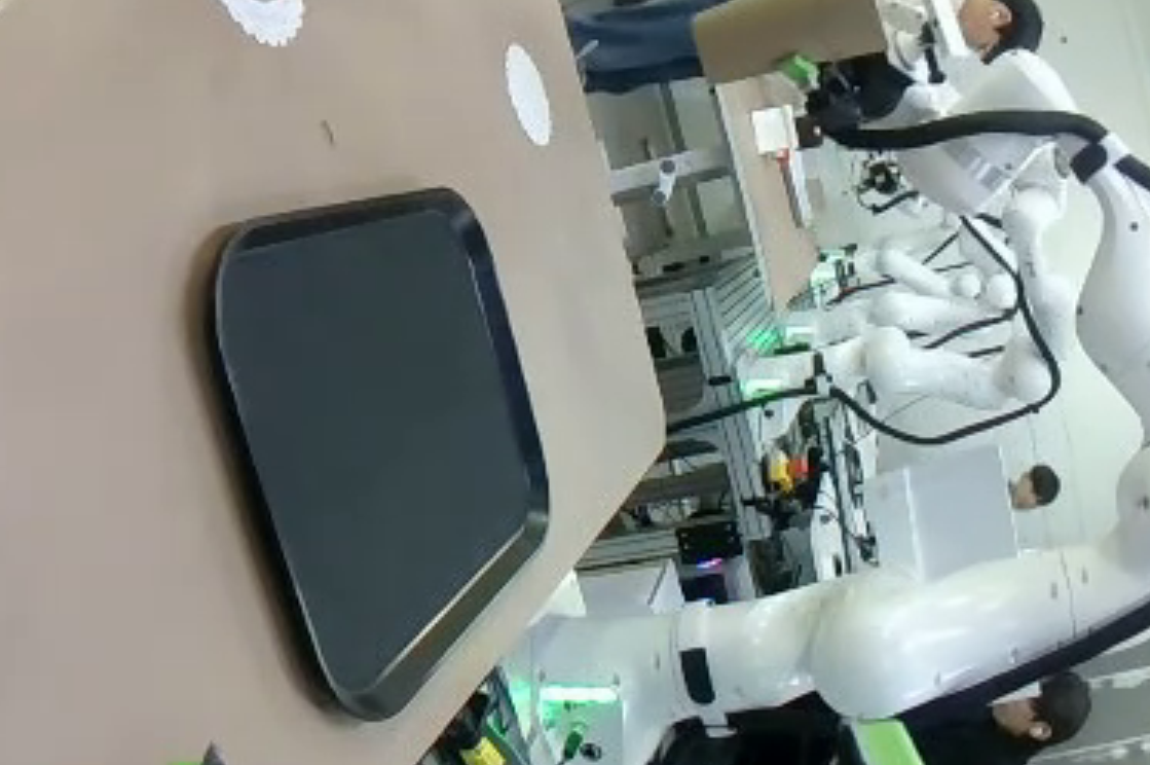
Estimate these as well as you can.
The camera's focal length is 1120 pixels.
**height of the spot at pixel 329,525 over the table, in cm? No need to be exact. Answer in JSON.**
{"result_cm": 0}

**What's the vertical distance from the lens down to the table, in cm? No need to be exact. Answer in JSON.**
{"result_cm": 32}

